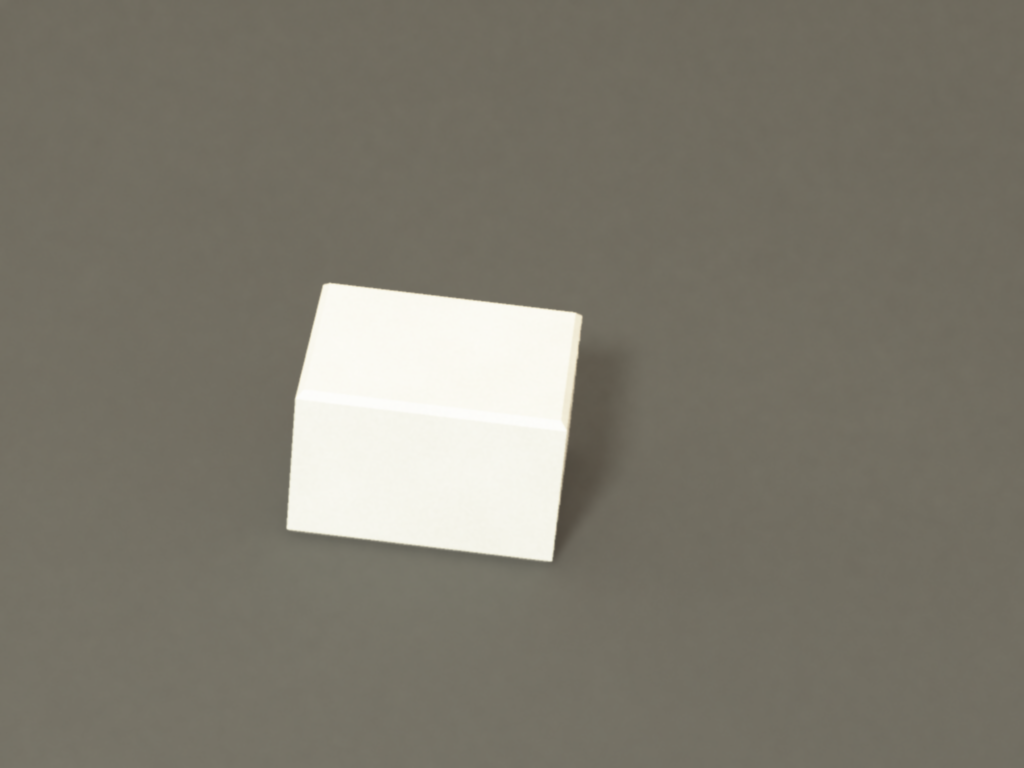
So how far away from us is the spot at (446,300) in this picture (centimetres)? Answer in JSON. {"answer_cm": 67.2}
What's the spatial distance between the block @ (433,422) and the spot at (465,501) (centimetres)? Answer in JSON. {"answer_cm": 1.7}
Estimate how far the spot at (551,531) lies from the spot at (851,397) in the physical scene. In centimetres, please. Answer in JSON. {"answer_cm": 8.3}
